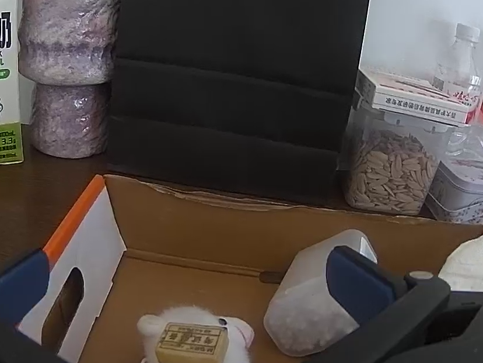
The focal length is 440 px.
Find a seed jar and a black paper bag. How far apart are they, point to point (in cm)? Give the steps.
Seed jar: at (388, 173), depth ≈ 43.9 cm
Black paper bag: at (243, 32), depth ≈ 42.6 cm
Difference in the image plane ≈ 21.7 cm
Depth difference = 43.9 − 42.6 = 1.3 cm
Distance = √(difference in the image plane² + depth difference²) = √(21.7² + 1.3²) = 21.7 cm
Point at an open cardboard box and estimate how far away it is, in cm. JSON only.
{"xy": [220, 220], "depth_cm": 32.2}
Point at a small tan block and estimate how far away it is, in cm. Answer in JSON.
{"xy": [191, 340], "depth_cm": 19.4}
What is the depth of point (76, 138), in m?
0.500
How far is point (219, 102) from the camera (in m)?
0.453
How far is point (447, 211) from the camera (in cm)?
42.8
